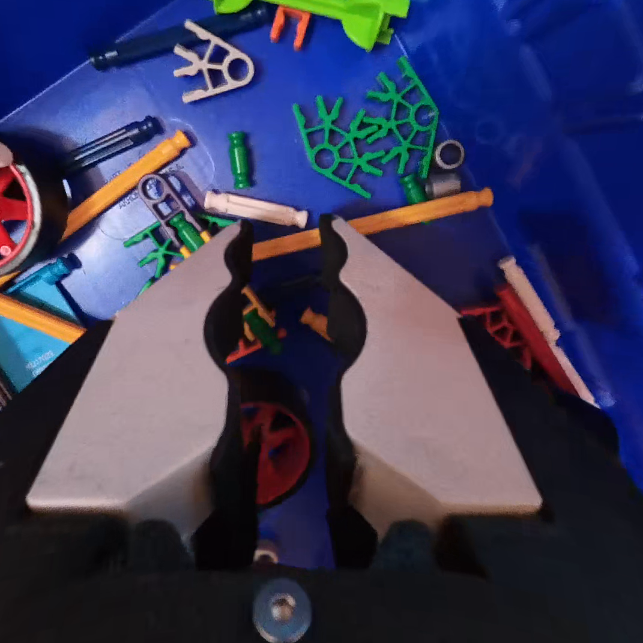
> quick q: point (x=49, y=12) under 300 mm from the cam? Answer yes or no.
yes
> How far into the scene is the orange rod seen at (x=397, y=216), counting from the camera (mm)?
152 mm
> Tell me the distance between point (x=613, y=256) and the orange rod seen at (x=397, y=216). (Unit: mm)
58 mm
> Camera-to-point (x=233, y=263) range (mm)?
113 mm
> Report the point-to-point distance between point (x=49, y=12) and point (x=530, y=507). (Unit: mm)
144 mm
> What's the camera depth reading for point (x=234, y=265) (mm)?
112 mm
> Find the distance between point (x=613, y=256) and the camera. (Unit: mm)
125 mm
